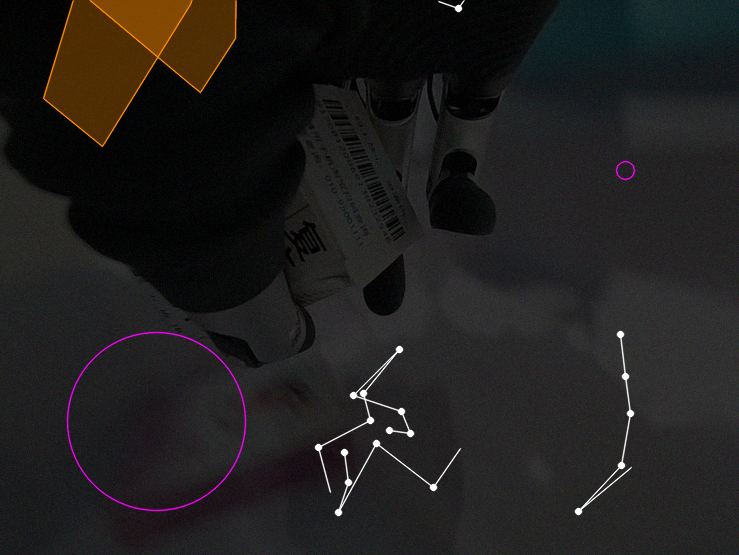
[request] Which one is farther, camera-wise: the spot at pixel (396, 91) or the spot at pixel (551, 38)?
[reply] the spot at pixel (551, 38)
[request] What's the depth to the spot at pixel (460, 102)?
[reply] 88 millimeters
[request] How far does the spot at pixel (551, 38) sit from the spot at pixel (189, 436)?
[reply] 247 millimeters
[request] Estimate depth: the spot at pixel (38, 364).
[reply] 188 millimeters
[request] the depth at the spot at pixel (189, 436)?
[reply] 162 millimeters
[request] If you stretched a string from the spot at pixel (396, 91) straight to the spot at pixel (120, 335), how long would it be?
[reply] 202 millimeters
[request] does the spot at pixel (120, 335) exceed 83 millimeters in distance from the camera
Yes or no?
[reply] yes
